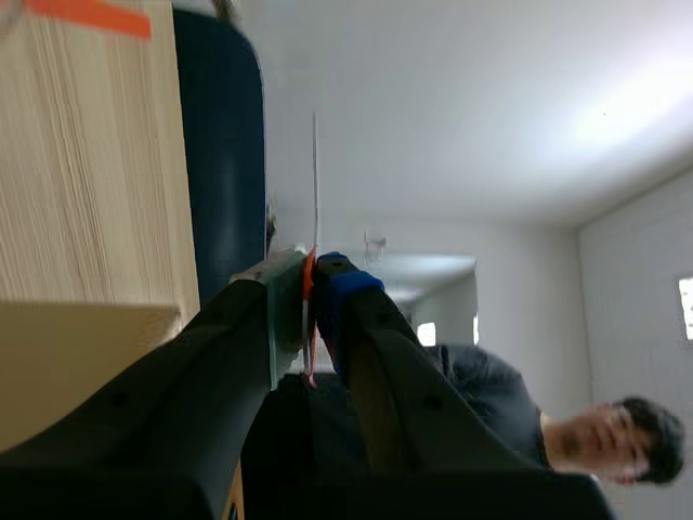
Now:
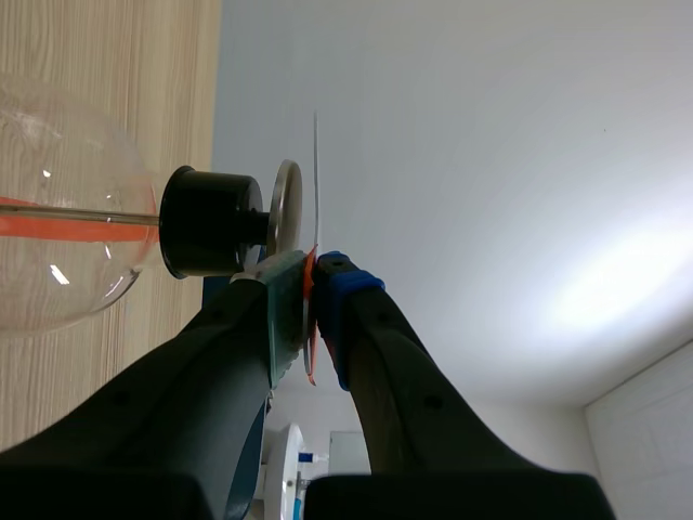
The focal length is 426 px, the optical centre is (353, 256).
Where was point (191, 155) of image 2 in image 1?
out of view
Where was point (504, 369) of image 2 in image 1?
[505, 194]
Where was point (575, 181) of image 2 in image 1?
out of view
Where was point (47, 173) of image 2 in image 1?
out of view
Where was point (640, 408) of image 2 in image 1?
[632, 230]
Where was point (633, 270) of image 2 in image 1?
[663, 83]
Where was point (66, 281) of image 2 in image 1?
out of view
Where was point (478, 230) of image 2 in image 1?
[494, 35]
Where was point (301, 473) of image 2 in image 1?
hidden
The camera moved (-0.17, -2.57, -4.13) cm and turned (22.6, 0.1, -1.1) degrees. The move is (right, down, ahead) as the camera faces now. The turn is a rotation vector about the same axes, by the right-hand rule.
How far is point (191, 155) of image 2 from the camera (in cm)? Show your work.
Match in image 1: out of view, so can't triangulate
Estimated depth ≈ 46.3 cm
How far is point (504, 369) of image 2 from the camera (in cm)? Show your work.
Match in image 1: (505, 194)
Lens distortion: small
Corrected for the turn = (505, 194) rotated by (-22.6, -0.1, 1.1) degrees = (507, 368)
Disparity in x = 507 − 504 = 3 px, too small to triangulate
Estimated depth ≈ 222.7 cm
